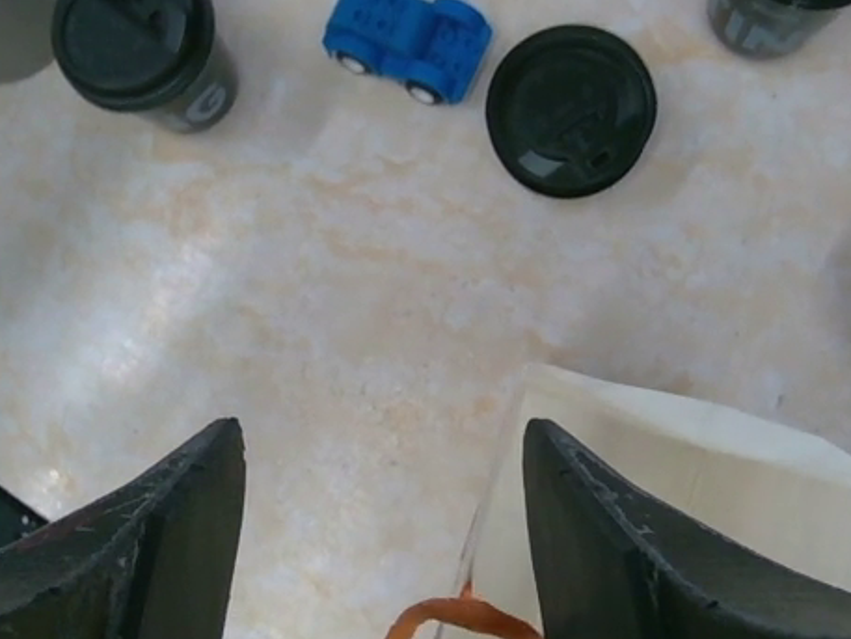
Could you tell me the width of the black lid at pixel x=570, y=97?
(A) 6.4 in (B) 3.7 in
B
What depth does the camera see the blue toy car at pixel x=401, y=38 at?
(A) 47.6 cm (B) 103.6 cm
A
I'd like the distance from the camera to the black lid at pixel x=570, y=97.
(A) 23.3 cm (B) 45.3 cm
B
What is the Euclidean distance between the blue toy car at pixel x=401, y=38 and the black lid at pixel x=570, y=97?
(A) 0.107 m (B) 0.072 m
A
